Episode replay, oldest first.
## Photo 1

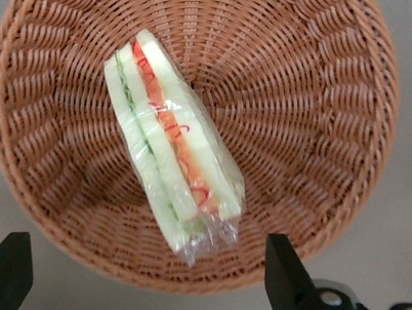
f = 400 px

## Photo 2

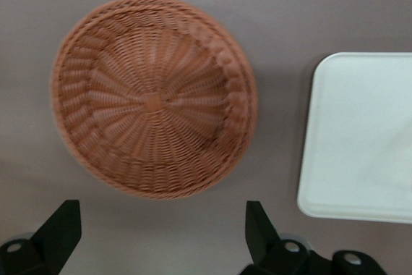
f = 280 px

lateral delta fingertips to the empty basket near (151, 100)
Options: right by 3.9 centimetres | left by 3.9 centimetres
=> left by 3.9 centimetres
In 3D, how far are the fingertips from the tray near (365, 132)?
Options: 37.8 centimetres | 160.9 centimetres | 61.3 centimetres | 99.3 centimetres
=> 37.8 centimetres
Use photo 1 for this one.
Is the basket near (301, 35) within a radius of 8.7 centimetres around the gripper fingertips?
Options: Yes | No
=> No
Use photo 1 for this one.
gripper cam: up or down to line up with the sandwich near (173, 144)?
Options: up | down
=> up
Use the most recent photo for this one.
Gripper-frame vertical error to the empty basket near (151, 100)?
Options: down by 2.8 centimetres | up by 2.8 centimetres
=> up by 2.8 centimetres
